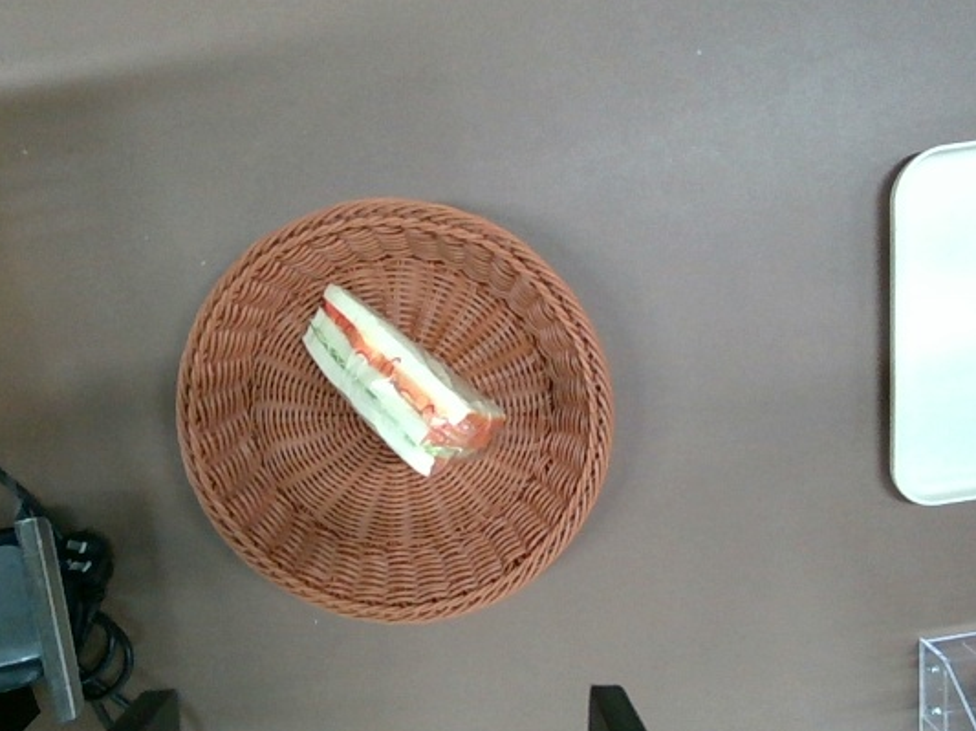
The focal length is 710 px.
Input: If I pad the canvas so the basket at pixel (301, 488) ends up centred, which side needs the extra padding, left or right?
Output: left
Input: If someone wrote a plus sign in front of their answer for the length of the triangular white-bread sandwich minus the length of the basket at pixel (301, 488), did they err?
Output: yes
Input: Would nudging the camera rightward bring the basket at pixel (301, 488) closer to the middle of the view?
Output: no
